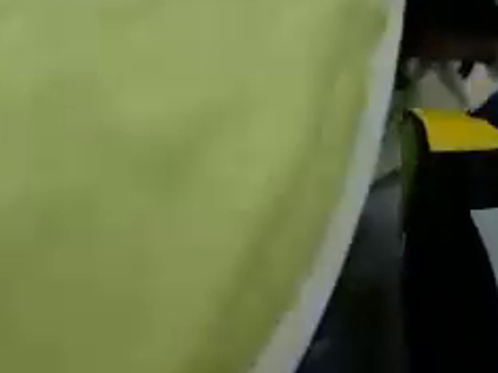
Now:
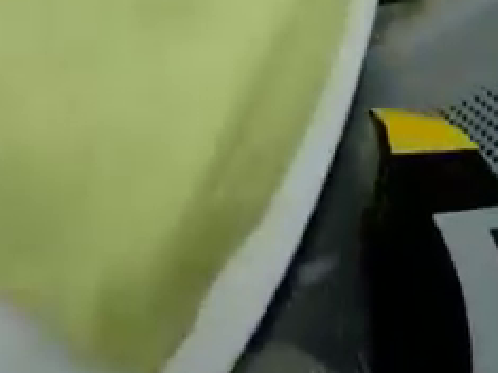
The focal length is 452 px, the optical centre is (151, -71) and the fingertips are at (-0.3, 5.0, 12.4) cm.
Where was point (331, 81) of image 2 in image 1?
[329, 234]
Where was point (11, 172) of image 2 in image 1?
[5, 310]
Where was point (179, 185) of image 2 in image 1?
[178, 341]
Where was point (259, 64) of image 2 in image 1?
[259, 227]
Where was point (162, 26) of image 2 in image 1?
[160, 188]
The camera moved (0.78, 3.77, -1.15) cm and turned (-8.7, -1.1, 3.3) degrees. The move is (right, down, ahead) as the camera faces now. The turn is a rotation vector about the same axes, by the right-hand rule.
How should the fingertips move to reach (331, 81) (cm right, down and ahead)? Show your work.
In image 1: (329, 234)
Lens distortion: too large to triangulate
Depth by eye ~ 17.4 cm
Right of the camera ~ 7.7 cm
Down from the camera ~ 6.5 cm
Offset = (right, down, depth) - fingertips = (7.7, 6.5, 17.4) - (-0.3, 5.0, 12.4) = (8.0, 1.5, 5.0) cm
Would closing now pinch that exact spot? no
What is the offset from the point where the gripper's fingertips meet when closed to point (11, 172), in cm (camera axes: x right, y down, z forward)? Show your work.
In image 1: (5, 310)
Lens distortion: too large to triangulate
Depth by eye ~ 13.2 cm
Right of the camera ~ -4.7 cm
Down from the camera ~ 8.3 cm
Offset = (right, down, depth) - fingertips = (-4.7, 8.3, 13.2) - (-0.3, 5.0, 12.4) = (-4.4, 3.3, 0.8) cm
Would closing now pinch that exact spot? no
